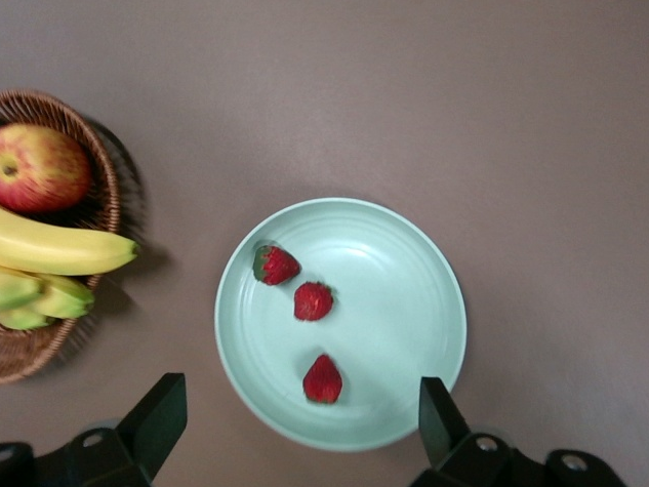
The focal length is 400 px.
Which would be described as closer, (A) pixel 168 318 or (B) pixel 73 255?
(B) pixel 73 255

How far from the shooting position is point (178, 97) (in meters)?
0.36

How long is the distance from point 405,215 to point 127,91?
0.28m

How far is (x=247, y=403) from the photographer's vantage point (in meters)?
0.32

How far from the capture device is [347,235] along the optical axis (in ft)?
1.06

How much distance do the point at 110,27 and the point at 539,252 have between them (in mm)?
422

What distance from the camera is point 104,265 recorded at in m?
0.31

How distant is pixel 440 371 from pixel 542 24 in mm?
273

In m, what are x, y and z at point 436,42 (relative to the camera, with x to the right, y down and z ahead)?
(0.088, -0.158, 0.312)

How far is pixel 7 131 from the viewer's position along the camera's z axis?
1.010ft

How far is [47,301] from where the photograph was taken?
0.31 metres

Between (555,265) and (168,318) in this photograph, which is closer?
(555,265)

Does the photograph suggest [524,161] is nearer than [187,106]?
Yes

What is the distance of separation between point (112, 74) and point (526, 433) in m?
0.47

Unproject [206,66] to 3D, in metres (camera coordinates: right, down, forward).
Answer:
(-0.104, -0.156, 0.350)

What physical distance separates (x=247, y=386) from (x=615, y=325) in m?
0.29

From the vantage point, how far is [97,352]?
382mm

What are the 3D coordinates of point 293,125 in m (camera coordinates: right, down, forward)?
(-0.026, -0.099, 0.337)

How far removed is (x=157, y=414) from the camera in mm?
125

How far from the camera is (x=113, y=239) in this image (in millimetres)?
311

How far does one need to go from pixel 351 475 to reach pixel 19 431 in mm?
339
